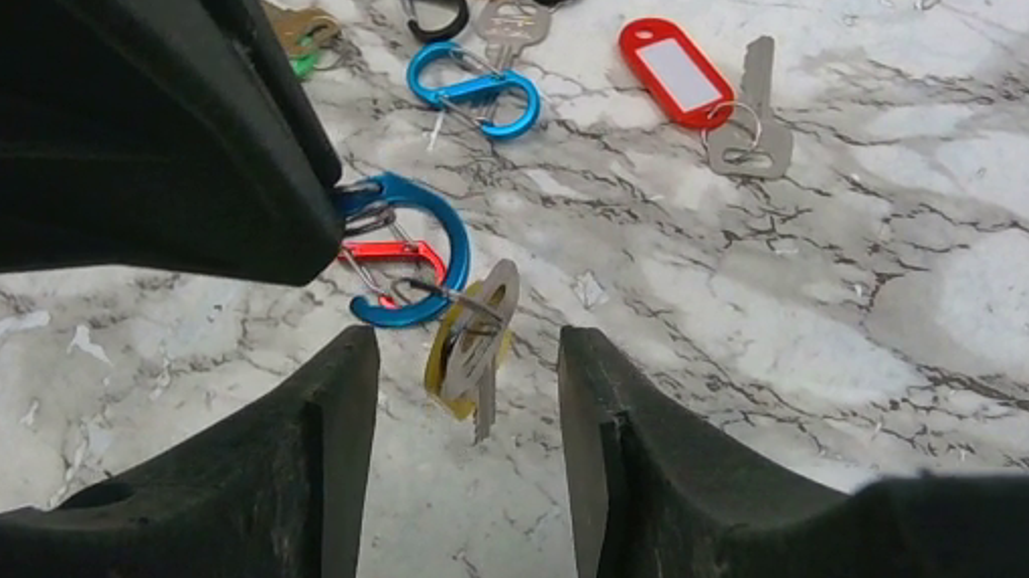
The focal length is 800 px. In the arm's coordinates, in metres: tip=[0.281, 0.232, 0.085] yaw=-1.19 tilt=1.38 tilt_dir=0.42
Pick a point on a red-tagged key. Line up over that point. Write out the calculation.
Red-tagged key: at (664, 57)
Spot straight below the gripper: (521, 441)
Offset right in the image ≈ 0.051 m
Offset up in the image ≈ 0.119 m
Image right, in the arm's axes = (cos(yaw), sin(yaw)) = (cos(-1.19), sin(-1.19)) = (0.372, -0.928)
Image up, in the arm's axes = (-sin(yaw), cos(yaw)) = (0.928, 0.372)
Move = offset right × image right + offset up × image up = 0.051 × (0.372, -0.928) + 0.119 × (0.928, 0.372) = (0.129, -0.003) m
Target = tip + move = (0.281, 0.232) + (0.129, -0.003) = (0.410, 0.229) m
Length of the move = √(0.129² + (-0.003)²) = 0.129 m
Already lined up (within 0.02 m)? 0.129 ≥ 0.02, so no
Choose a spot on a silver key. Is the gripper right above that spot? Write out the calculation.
Silver key: at (730, 154)
Spot straight below the gripper: (521, 441)
Offset right in the image ≈ 0.066 m
Offset up in the image ≈ 0.082 m
Image right, in the arm's axes = (cos(yaw), sin(yaw)) = (cos(-1.19), sin(-1.19)) = (0.372, -0.928)
Image up, in the arm's axes = (-sin(yaw), cos(yaw)) = (0.928, 0.372)
Move = offset right × image right + offset up × image up = 0.066 × (0.372, -0.928) + 0.082 × (0.928, 0.372) = (0.101, -0.031) m
Target = tip + move = (0.281, 0.232) + (0.101, -0.031) = (0.382, 0.201) m
Length of the move = √(0.101² + (-0.031)²) = 0.106 m
Lined up (within 0.02 m)? 0.106 ≥ 0.02, so no
